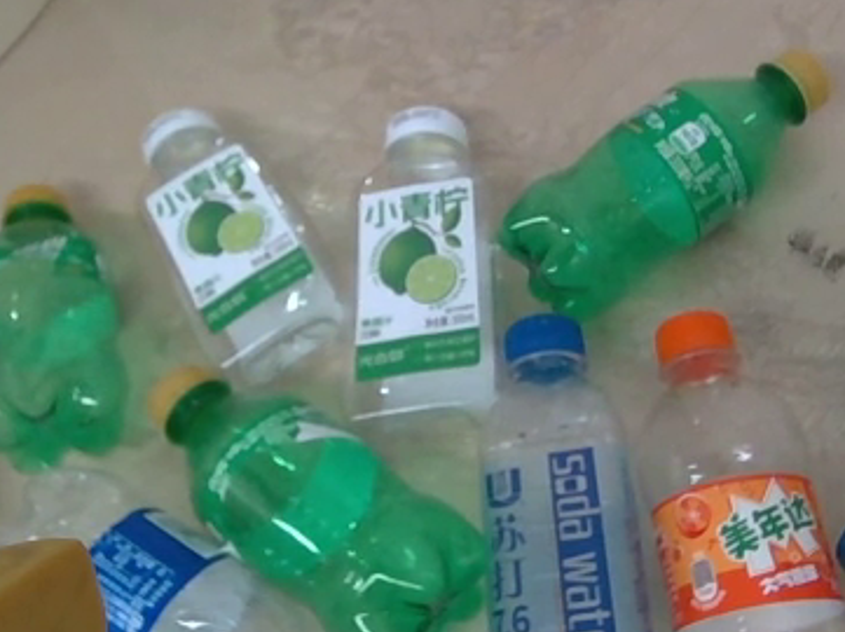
### If you index the photo as a matrix with rows counted from the top, does the green bottle at (670, 172) sit in a later row than the orange-label bottle at (743, 546)?
No

### Which half, top or bottom, does the orange-label bottle at (743, 546) occupy after the frame is given a three-quarter turn clockwise?
Top

### In pixel coordinates where y counts downward from the top row, which of the orange-label bottle at (743, 546) or the green bottle at (670, 172) has the larger y value?
The orange-label bottle

